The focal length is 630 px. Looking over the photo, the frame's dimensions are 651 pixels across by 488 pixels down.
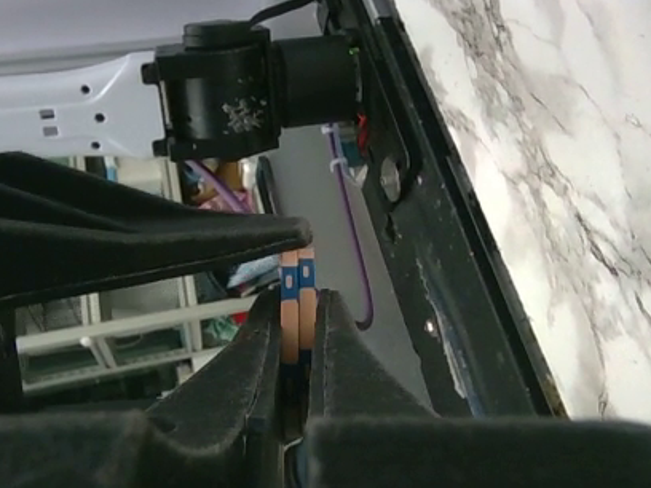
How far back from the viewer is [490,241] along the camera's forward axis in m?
0.332

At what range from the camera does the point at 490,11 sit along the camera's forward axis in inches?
11.10

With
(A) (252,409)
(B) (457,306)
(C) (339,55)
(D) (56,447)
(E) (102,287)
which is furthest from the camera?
(C) (339,55)

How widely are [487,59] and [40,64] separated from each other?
1.963 feet

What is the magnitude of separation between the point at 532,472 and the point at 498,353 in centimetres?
32.0

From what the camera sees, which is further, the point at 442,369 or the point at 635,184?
the point at 442,369

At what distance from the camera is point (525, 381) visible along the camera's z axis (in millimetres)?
317

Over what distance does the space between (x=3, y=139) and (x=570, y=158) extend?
31.5 cm

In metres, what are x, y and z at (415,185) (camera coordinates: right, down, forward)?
(0.058, -0.038, 0.404)

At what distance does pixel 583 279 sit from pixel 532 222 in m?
0.038

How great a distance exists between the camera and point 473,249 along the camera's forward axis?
1.157 ft

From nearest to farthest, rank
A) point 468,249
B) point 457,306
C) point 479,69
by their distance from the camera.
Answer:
point 479,69 < point 468,249 < point 457,306

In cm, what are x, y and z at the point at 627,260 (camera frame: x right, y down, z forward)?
(11.0, 0.6, 22.6)

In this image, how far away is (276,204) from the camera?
0.885 meters

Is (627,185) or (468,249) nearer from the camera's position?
(627,185)

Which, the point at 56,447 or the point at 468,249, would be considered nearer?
the point at 56,447

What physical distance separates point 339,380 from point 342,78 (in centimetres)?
36.3

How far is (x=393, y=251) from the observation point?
0.455m

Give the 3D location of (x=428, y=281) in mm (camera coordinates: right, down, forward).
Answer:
(66, 24, 404)

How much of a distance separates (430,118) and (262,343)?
0.302m

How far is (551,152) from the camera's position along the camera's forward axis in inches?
10.18

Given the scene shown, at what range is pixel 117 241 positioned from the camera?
0.384 feet

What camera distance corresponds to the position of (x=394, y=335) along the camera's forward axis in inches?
19.17
